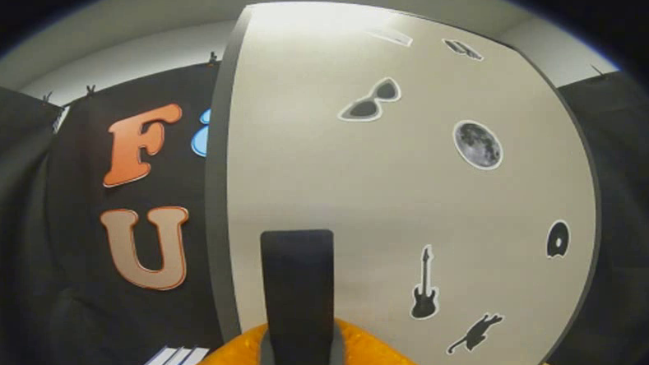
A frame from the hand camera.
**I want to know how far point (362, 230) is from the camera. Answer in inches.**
Point (362, 230) sits about 6.7 in away.

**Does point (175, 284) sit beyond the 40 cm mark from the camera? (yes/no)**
yes

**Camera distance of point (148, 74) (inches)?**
Around 37.2 in.

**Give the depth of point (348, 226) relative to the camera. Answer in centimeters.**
The camera is 17.0 cm from point (348, 226).

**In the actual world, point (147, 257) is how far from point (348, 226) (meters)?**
Around 0.793 m.

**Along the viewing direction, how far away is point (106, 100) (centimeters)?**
84.8 cm or so.

